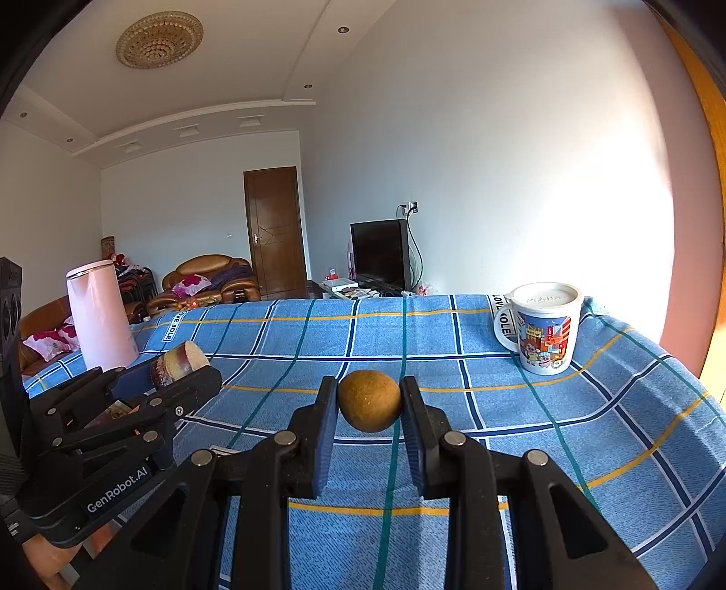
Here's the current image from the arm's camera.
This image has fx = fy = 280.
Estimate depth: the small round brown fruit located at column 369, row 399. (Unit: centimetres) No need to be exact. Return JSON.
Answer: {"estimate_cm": 10}
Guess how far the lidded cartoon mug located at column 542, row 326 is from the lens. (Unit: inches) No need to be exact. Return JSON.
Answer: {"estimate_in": 11}
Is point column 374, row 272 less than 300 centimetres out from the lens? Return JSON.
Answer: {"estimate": true}
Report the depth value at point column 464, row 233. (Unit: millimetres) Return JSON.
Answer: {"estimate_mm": 1344}
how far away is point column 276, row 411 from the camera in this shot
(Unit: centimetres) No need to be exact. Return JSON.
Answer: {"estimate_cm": 28}
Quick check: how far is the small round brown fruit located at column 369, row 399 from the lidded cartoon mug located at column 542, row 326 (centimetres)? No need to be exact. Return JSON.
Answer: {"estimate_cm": 26}
